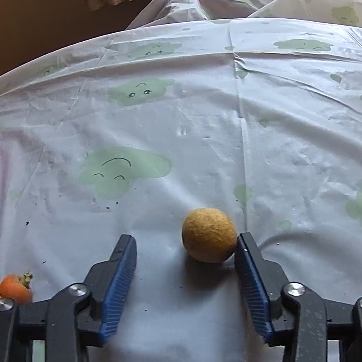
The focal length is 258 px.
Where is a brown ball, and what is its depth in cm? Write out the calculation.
Location: (209, 234)
Edges: (181, 236), (237, 236)
Size in the image = 237 - 181 = 56 px
Actual size: about 2.4 cm
Distance = focal length * actual size / size in the image = 258 * 2.4 / 56 = 11.1 cm
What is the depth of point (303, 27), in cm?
28.0
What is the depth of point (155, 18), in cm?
56.2
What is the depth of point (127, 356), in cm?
9.1
